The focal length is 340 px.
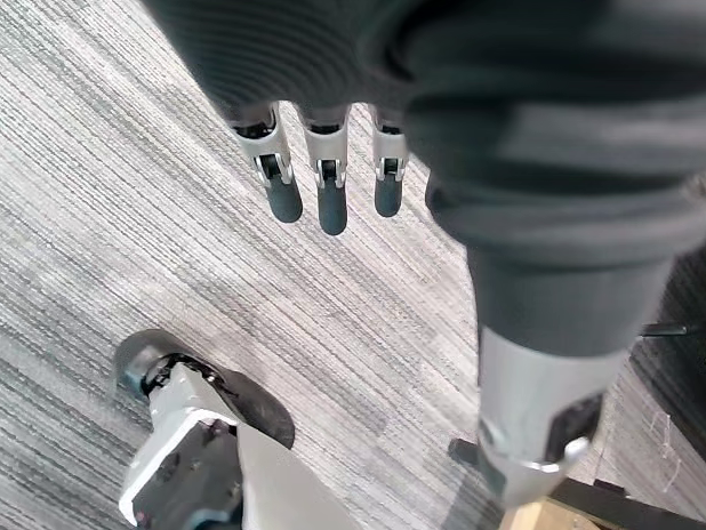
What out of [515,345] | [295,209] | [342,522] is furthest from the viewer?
[295,209]

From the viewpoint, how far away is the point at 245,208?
42.1 centimetres

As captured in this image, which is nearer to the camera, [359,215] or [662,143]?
[662,143]

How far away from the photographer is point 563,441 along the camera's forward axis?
0.216ft

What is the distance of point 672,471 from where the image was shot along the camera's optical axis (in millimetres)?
614

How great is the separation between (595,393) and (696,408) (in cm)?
96.6

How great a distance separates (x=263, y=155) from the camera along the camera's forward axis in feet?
0.427

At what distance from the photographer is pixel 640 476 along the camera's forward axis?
1.867 ft

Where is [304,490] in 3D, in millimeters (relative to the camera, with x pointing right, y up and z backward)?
(-19, -89, -134)

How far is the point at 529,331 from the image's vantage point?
59mm

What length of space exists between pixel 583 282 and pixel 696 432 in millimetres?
975

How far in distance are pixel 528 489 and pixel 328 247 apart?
1.276ft

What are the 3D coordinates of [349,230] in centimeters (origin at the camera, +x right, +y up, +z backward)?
(-0.5, 4.7, -46.4)

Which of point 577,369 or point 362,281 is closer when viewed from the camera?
point 577,369

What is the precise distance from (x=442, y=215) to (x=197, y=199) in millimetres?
398

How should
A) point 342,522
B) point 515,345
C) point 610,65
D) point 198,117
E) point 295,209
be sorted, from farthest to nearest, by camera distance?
point 198,117
point 295,209
point 342,522
point 515,345
point 610,65

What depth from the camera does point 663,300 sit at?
659 millimetres

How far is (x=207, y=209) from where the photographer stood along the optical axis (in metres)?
0.406

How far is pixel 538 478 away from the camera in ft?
0.233

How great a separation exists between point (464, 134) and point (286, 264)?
0.387 metres

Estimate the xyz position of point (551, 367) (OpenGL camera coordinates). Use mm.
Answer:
(35, -18, -60)

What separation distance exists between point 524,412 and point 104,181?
17.57 inches

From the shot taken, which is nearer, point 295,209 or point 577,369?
point 577,369
